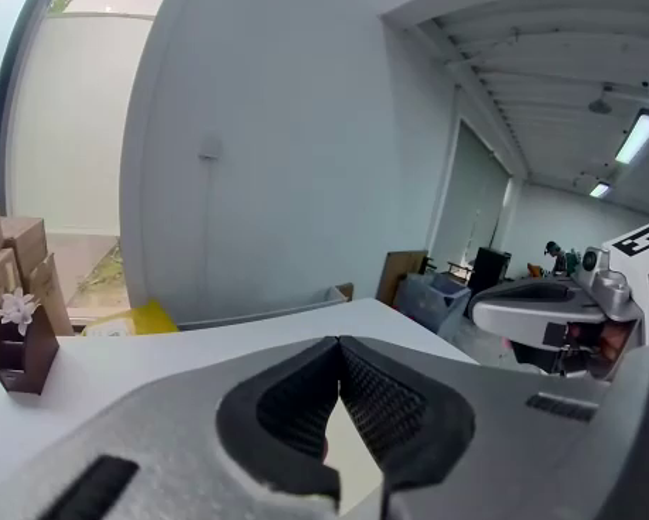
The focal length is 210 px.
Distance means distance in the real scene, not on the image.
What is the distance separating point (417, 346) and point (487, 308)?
52.9 centimetres

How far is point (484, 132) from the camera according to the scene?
2.078 metres

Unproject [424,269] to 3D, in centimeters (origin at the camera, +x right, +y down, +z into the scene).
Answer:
(93.3, 10.1, 188.0)

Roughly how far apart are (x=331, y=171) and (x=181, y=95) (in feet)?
2.716

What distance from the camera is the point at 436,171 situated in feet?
5.510

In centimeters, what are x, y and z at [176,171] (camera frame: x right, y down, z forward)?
(-62.8, -35.2, 75.0)

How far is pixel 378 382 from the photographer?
0.077 metres

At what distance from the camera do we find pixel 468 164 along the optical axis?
7.331 feet

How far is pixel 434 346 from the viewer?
60.0 cm

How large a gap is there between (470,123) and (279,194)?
246.6 cm

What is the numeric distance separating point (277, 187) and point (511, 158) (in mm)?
4275

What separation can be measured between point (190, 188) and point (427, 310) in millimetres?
1774

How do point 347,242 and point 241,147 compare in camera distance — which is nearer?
point 241,147

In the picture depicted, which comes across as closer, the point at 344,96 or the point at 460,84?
the point at 344,96

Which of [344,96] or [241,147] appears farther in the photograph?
[344,96]

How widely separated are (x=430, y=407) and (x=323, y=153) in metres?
1.188

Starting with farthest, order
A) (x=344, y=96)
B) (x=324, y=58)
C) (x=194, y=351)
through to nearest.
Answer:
(x=344, y=96) > (x=324, y=58) > (x=194, y=351)

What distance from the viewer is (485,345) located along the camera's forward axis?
2.058m

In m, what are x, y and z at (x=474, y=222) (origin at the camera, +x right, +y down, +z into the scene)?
(2.376, -0.547, 2.904)

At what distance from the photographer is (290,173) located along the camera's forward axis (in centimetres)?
101.9

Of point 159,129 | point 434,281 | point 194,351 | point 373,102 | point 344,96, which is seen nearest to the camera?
point 194,351

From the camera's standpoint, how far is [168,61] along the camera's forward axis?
1.757 feet

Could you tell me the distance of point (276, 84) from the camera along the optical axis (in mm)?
797
